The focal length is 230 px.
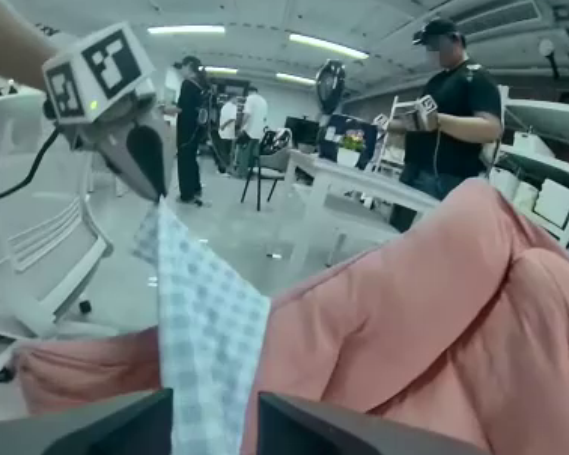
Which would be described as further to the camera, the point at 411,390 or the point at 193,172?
the point at 193,172

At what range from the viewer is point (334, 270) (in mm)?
297

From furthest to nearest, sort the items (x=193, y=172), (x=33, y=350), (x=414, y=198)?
(x=193, y=172) → (x=414, y=198) → (x=33, y=350)

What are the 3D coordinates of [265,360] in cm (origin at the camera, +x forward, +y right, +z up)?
(22.4, -1.5, -14.6)

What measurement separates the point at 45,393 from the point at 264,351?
0.253 m

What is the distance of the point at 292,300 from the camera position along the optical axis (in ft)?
0.895

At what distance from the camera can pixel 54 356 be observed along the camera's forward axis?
129 mm

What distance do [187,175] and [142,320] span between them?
2.101 m

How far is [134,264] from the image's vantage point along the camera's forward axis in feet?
4.033

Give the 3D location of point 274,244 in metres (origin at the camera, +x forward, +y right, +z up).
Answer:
(1.850, -0.076, -0.137)

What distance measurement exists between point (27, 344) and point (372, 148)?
1.271m

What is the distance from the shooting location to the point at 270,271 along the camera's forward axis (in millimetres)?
1595

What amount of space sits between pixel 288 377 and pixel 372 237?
0.921 m

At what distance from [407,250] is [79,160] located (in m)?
0.774

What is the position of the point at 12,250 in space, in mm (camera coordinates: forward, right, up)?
(261, -554, -12)

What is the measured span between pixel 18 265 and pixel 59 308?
5.62 inches

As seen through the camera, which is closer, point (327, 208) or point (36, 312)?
point (36, 312)

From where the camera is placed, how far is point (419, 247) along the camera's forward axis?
0.279 meters

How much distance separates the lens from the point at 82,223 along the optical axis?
0.568 m

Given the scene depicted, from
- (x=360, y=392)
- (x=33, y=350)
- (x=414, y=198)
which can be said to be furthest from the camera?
(x=414, y=198)

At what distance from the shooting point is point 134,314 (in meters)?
0.871

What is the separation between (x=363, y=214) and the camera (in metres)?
1.224

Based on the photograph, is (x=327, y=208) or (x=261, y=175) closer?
(x=327, y=208)
